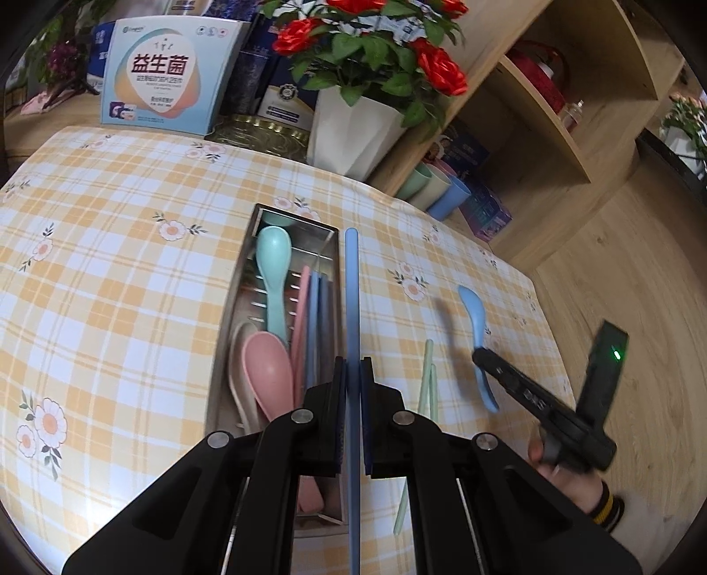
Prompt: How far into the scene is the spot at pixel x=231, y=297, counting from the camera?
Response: 19.0 cm.

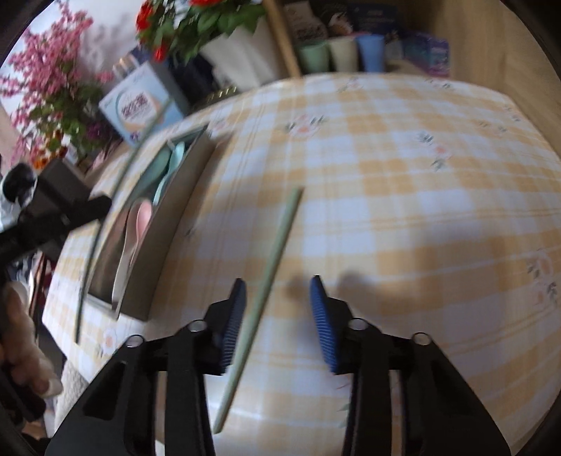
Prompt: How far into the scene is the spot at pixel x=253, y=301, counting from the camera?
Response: 15.9 cm.

